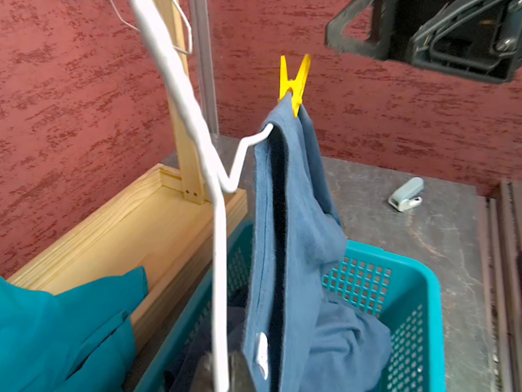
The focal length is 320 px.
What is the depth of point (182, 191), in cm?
70.2
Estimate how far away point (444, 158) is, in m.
0.720
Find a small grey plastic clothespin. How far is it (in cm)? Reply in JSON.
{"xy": [403, 199], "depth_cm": 62.7}
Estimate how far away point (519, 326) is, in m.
0.437
